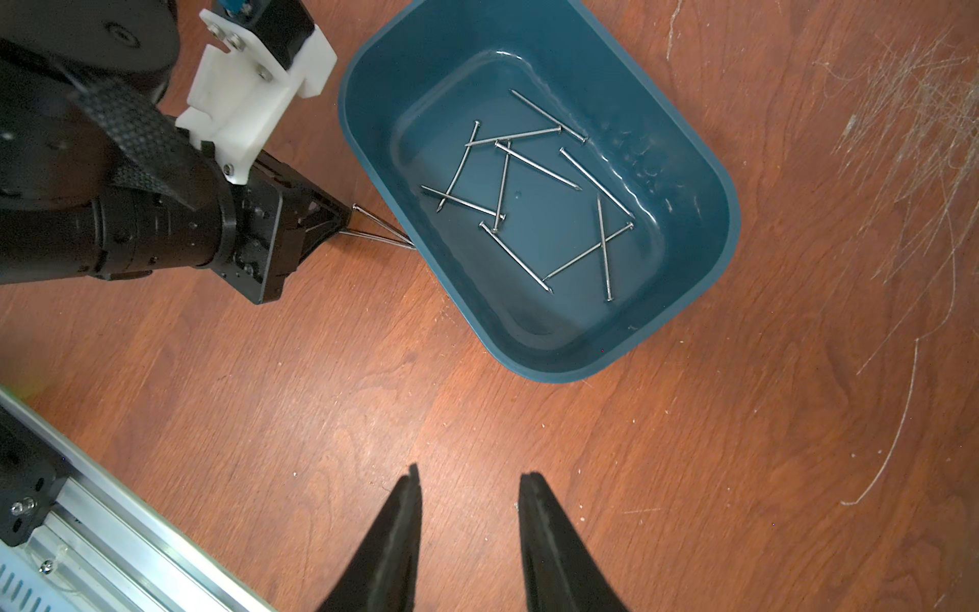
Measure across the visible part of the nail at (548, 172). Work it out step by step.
Actual size ~ 7.5 cm
Edge pixels: (494, 143), (581, 190)
Size in pixels = sqrt((581 - 494)**2 + (190 - 143)**2) = 99 px
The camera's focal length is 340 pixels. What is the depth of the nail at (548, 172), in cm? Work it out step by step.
Distance = focal length * actual size / size in pixels = 340 * 7.5 / 99 = 25.8 cm
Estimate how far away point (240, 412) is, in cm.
27.9
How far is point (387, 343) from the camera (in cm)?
27.0
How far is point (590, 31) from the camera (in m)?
0.211
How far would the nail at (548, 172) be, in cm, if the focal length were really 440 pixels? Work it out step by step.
Distance = focal length * actual size / size in pixels = 440 * 7.5 / 99 = 33.3 cm
